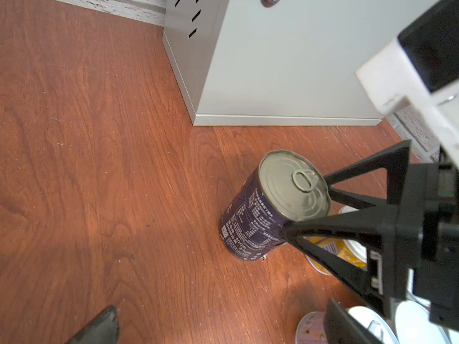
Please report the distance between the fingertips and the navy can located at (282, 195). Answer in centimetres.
10.8 cm

